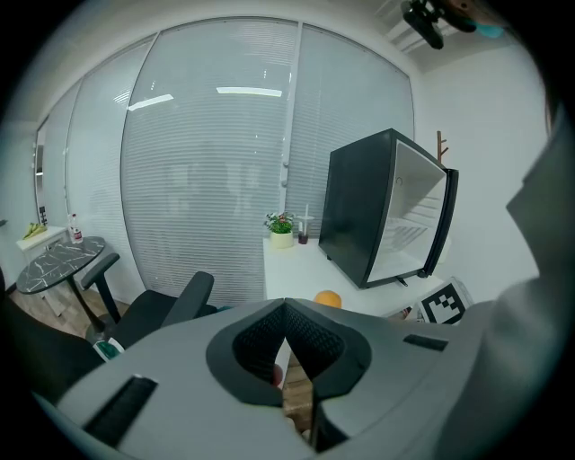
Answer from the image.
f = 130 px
Pixel (376,172): less than 27 inches from camera?
yes
So how far away from us is pixel (165,254) in this picture? Answer in inches. Round it. Leave out the unit.
28
Order pixel (217,195) and pixel (412,235) by distance to the camera: which is closest?
pixel (412,235)
Please tell me whether pixel (286,200) or pixel (373,272) is farther from the camera.
pixel (286,200)
Please tell me the depth of pixel (250,166) as seen from the camera. Answer in inches. Round it. Leave out the unit.
27
Estimate the true distance between pixel (165,254) and pixel (286,200). Answer in inches. Round it. Leave out the unit.
35
